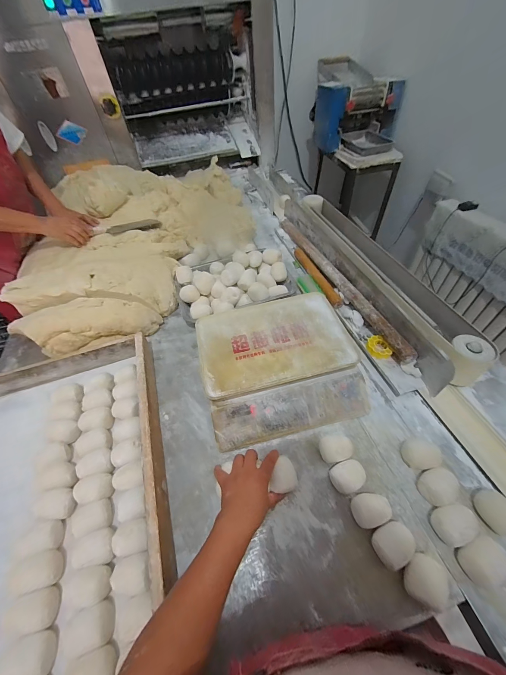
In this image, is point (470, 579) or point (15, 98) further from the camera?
point (15, 98)

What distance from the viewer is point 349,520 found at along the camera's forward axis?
459mm

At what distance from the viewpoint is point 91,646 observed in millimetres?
370

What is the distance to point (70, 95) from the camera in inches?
45.22

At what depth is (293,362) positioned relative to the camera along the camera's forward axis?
1.833ft

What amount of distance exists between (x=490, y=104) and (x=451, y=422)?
4.082ft

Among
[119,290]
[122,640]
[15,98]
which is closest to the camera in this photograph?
[122,640]

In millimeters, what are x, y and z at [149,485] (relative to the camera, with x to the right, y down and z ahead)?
(-175, 252, 452)

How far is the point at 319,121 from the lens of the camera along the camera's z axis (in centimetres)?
155.6

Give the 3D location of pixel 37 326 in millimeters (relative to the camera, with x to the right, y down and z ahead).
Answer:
(-540, -28, 668)

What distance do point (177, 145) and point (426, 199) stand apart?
1.399 metres

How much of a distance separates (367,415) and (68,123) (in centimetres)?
168.6

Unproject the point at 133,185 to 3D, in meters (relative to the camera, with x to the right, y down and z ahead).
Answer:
(-0.550, -0.696, 1.224)

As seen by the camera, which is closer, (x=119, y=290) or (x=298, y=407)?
(x=298, y=407)

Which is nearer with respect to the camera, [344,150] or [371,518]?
[371,518]

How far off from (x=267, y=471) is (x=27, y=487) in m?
0.454

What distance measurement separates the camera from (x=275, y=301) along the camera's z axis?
0.697 metres

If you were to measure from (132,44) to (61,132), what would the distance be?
1.664ft

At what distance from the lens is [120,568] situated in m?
0.424

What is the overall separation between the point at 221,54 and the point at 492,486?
198.0 cm

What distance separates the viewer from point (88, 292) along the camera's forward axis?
71.2 centimetres

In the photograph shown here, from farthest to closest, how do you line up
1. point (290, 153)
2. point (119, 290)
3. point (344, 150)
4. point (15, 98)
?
point (290, 153) → point (344, 150) → point (15, 98) → point (119, 290)

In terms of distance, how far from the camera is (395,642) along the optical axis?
24.9 centimetres
